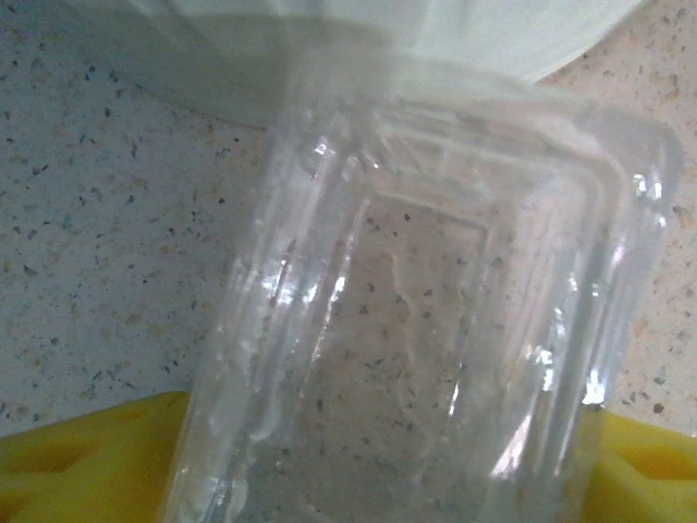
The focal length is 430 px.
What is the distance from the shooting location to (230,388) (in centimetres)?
10.9

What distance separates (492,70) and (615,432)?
7.0cm

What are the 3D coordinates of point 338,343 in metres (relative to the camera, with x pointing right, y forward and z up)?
(-0.003, 0.109, -0.021)

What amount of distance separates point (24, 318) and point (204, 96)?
81 millimetres

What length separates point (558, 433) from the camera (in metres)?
0.078

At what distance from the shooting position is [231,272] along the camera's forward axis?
0.113 metres

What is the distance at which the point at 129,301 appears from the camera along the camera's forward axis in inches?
4.51

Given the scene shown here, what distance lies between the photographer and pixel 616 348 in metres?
0.102

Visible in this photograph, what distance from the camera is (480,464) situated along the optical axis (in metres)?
0.104

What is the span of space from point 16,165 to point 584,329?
16.0cm

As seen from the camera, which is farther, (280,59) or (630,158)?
(630,158)

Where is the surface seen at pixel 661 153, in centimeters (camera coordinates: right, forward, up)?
(7.7, 10.4, 2.7)

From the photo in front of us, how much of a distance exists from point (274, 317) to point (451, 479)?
60 millimetres

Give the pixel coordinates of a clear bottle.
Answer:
[436,327]

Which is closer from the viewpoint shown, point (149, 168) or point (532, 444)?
point (532, 444)

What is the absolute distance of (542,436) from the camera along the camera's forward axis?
84mm

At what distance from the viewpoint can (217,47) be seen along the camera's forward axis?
6.7cm
